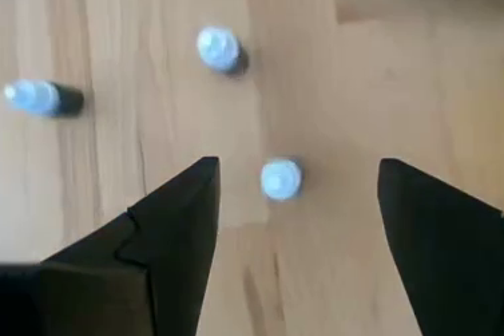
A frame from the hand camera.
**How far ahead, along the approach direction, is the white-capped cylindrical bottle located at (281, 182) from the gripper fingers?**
Something like 0.066 metres.

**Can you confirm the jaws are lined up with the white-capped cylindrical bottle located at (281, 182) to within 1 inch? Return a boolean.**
False

